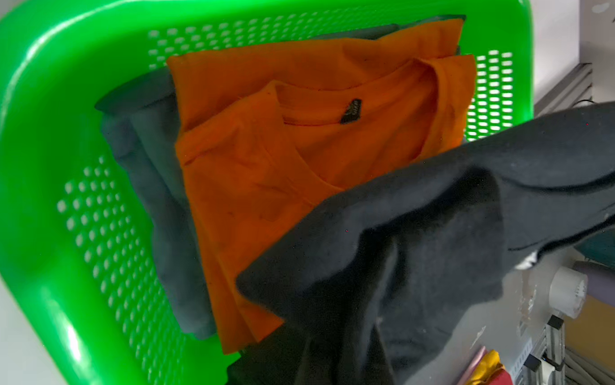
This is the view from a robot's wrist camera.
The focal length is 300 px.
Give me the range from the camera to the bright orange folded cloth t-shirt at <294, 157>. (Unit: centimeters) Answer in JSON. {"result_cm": 18.8}
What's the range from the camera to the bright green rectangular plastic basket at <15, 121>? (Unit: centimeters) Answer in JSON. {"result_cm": 10.9}
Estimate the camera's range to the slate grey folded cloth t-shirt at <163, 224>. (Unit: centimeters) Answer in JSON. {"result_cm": 20.2}
